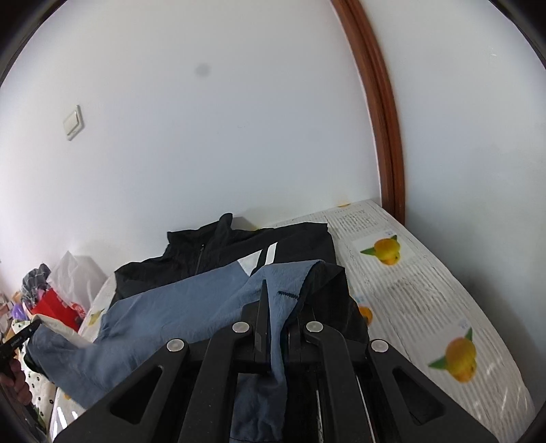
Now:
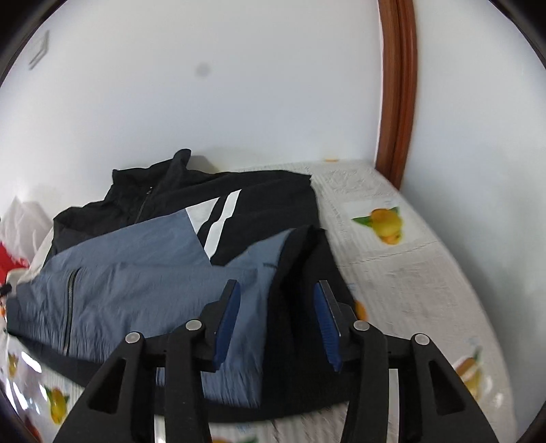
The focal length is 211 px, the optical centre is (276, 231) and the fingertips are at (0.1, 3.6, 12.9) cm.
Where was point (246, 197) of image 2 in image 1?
[281, 247]
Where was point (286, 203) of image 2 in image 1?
[311, 248]
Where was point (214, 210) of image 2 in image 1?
[260, 259]
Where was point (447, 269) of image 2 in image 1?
[437, 274]
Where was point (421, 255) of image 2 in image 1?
[415, 267]
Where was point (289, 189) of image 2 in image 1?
[311, 237]
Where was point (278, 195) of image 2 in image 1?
[304, 243]
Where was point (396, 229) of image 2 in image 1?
[394, 252]
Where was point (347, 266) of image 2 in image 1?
[357, 286]
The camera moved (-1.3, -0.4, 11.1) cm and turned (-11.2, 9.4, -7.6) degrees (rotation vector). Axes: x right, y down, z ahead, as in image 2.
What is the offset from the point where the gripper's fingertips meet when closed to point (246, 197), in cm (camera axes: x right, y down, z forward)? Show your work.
In image 1: (281, 247)
Lens distortion: small
Without the rotation = (281, 247) rotated by (11.2, -9.4, 7.6) degrees = (247, 204)
Disparity in y = 204 − 197 = 7 px, too small to triangulate
Estimated depth ≈ 31.0 cm
Right of the camera = (x − centre x) × depth ÷ focal length = (246 − 276) × 31.0 ÷ 211 = -4.4 cm
Down from the camera = (y − centre y) × depth ÷ focal length = (197 − 231) × 31.0 ÷ 211 = -5.0 cm
From the fingertips = (right, down, depth) − fingertips = (-4.4, -5.0, 31.0) − (0.1, 3.6, 12.9) = (-4.5, -8.6, 18.1) cm
If I closed now, would that point be between the fingertips? no
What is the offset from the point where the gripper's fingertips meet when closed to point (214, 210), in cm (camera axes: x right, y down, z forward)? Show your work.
In image 1: (260, 259)
Lens distortion: small
Without the rotation = (260, 259) rotated by (11.2, -9.4, 7.6) degrees = (224, 213)
Disparity in x = 224 − 214 = 10 px
Pixels from centre = 224 − 276 = -52 px
Depth = (focal length × move right − pixels from centre × move ahead) ÷ disparity = (211 × (-1.3) − (-52) × 11.1) ÷ 10 = (-274.3 − (-577.2)) ÷ 10 = 302.9 ÷ 10 = 30.3 cm
Right of the camera ≈ -9.2 cm
Down from the camera ≈ -3.1 cm
From the fingertips = (right, down, depth) − fingertips = (-9.2, -3.1, 30.3) − (0.1, 3.6, 12.9) = (-9.3, -6.7, 17.4) cm
If I closed now, would that point be between the fingertips? no
